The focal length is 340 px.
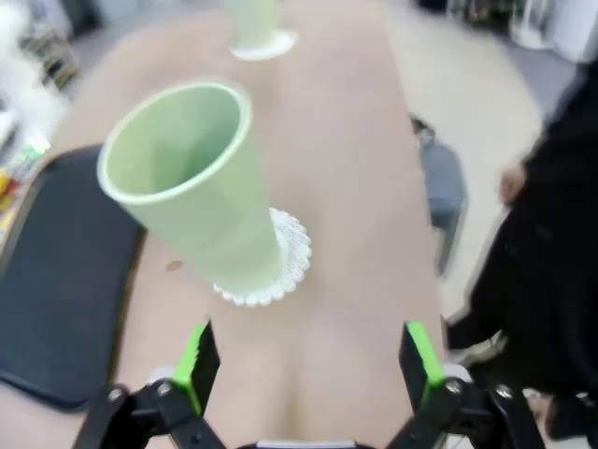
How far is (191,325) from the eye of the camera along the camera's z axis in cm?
28.1

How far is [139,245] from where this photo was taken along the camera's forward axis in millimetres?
330

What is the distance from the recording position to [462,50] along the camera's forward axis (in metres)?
1.85

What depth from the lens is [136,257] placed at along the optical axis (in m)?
0.32

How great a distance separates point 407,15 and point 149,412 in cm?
290.1

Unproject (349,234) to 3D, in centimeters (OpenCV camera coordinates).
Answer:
(4.4, -0.2, 30.4)

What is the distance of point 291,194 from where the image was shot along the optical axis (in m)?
0.33

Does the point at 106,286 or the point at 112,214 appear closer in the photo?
the point at 106,286

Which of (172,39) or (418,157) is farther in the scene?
(172,39)

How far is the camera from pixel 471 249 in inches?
46.95

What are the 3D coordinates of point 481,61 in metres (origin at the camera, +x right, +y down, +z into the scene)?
(1.172, -1.132, 1.774)

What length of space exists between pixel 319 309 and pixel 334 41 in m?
0.42

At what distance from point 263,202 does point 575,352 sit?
31.9 centimetres

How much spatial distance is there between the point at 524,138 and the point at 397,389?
1.71m

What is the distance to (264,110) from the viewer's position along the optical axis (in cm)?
40.6

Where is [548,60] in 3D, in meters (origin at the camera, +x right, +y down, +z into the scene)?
(1.818, -1.293, 1.769)

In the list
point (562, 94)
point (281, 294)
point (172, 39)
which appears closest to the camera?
point (281, 294)

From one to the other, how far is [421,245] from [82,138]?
51.7 cm

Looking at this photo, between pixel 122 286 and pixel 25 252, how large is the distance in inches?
8.18

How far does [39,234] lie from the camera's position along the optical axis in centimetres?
36.4

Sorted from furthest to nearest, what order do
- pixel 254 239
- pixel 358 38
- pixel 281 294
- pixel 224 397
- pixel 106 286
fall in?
1. pixel 358 38
2. pixel 106 286
3. pixel 281 294
4. pixel 224 397
5. pixel 254 239

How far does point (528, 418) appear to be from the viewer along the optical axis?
68 millimetres

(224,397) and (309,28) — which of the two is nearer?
(224,397)
